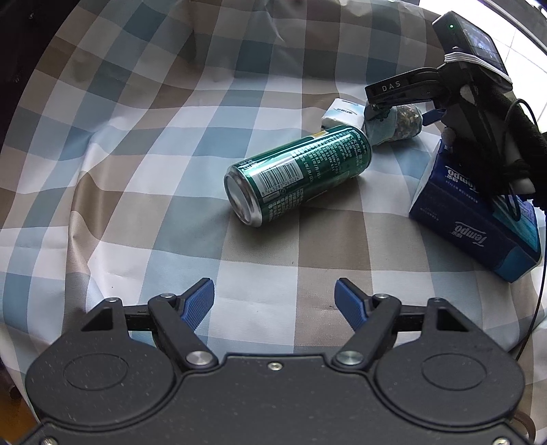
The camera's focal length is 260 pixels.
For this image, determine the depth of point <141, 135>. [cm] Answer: about 30.4 cm
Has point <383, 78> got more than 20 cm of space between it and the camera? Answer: yes
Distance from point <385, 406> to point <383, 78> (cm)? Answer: about 52.0 cm
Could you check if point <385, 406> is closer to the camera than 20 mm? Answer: no
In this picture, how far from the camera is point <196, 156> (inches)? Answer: about 10.8 in
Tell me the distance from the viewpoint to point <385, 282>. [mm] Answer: about 195 mm
